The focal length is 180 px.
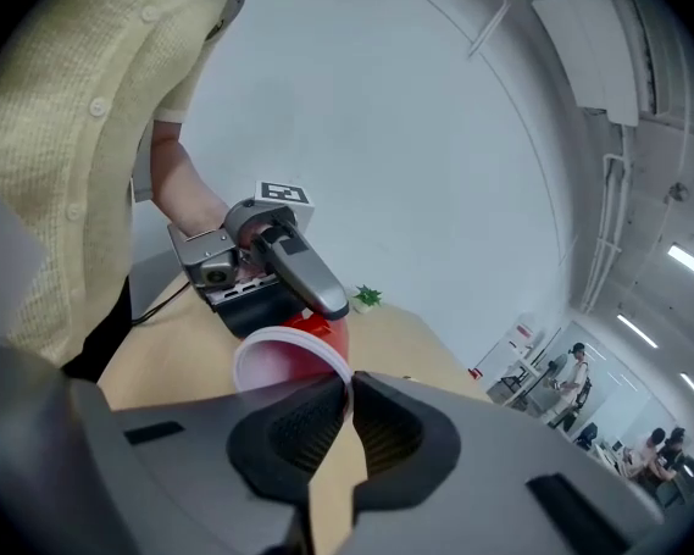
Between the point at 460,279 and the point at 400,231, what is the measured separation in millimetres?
580

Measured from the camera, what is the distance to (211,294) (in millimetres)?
165

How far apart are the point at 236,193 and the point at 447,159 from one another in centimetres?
86.6

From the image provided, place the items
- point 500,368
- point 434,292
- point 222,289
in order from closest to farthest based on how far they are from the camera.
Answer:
point 222,289 → point 434,292 → point 500,368

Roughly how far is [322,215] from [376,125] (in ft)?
1.297

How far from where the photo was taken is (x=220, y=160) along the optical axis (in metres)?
0.484

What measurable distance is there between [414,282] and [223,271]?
0.908 meters

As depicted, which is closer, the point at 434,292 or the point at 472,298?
the point at 434,292

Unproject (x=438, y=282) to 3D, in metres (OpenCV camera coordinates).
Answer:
(0.523, 0.026, 0.987)

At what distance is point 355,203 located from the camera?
677 mm

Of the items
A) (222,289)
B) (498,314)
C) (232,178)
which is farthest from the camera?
(498,314)

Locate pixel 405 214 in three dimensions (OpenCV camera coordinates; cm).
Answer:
(25.0, -27.4, 75.0)

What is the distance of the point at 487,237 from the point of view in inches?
37.63

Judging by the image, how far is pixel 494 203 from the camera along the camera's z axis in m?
0.861

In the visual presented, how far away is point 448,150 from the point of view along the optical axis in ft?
2.186

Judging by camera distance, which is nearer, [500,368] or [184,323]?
[184,323]

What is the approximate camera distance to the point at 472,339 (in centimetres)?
148.0

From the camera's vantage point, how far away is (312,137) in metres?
0.536

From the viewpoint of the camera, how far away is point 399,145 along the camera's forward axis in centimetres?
61.5

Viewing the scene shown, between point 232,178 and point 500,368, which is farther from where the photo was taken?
point 500,368

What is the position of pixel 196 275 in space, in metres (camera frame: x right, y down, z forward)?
(-0.136, -0.003, 0.142)

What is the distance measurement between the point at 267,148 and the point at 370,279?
26.04 inches

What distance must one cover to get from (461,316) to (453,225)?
752 mm
